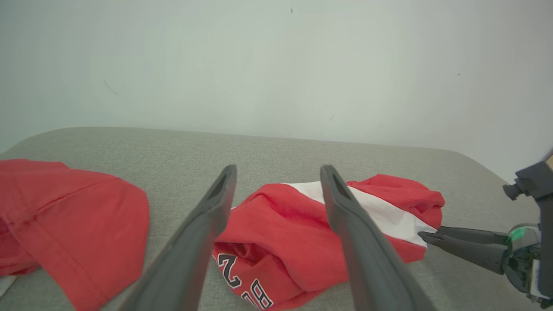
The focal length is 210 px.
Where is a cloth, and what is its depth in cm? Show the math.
Location: (74, 211)
Opposite edges: (66, 294), (76, 169)
Span in the image = √((76 − 66)² + (294 − 169)²) = 125 px
Physical span ≈ 9.9 cm
Distance from the camera = focal length × physical span ÷ span in the image = 210 × 9.9 ÷ 125 = 16.6 cm
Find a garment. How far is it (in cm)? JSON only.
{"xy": [277, 246], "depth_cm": 16.8}
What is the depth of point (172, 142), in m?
0.357
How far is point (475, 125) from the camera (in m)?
0.753
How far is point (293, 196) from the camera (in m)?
0.215
